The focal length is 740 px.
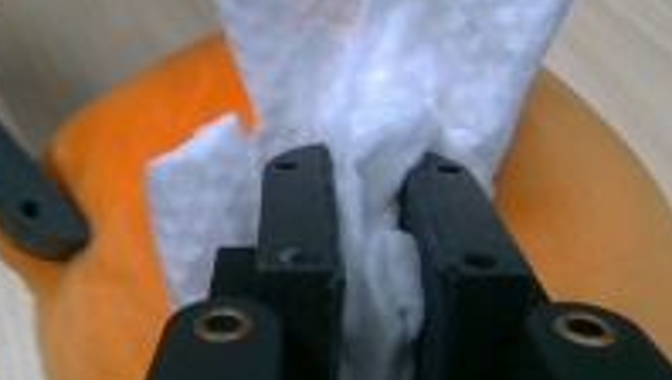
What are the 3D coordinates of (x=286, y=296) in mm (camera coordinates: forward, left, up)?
(72, 5, -10)

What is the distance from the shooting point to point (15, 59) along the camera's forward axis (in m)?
0.273

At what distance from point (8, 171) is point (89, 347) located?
43 millimetres

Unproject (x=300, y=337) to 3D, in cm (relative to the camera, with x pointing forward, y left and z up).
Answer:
(7.3, 0.4, -1.4)

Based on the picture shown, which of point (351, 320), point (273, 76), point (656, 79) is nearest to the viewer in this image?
point (351, 320)

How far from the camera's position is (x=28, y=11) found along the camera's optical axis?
0.287 m

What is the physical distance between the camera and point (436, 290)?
7.8cm

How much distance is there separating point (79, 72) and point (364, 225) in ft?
0.675

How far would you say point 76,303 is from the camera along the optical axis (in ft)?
0.357

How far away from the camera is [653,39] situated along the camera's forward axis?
0.266 m

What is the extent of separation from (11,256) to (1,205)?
18mm

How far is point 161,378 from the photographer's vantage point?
6.1 cm

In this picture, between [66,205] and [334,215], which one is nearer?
[334,215]

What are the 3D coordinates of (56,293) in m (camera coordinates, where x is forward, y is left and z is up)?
(0.119, 0.046, -0.017)

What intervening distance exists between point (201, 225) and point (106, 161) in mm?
33

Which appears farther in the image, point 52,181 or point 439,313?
point 52,181

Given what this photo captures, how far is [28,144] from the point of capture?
0.250 m

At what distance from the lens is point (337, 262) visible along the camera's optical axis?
0.077 metres

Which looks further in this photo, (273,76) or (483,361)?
(273,76)

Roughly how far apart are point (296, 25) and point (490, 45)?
3.0 cm

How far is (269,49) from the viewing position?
0.113 meters

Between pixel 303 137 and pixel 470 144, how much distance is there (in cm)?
2.5

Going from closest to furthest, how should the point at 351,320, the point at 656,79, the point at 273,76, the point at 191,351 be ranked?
1. the point at 191,351
2. the point at 351,320
3. the point at 273,76
4. the point at 656,79
